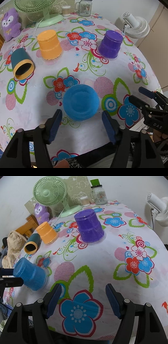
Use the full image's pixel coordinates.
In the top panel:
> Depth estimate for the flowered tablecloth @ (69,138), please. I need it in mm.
155
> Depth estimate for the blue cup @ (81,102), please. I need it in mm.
109
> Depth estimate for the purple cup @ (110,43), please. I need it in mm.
191
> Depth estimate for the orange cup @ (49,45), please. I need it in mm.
173
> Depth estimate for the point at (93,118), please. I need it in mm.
178
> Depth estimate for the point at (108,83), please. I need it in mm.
214
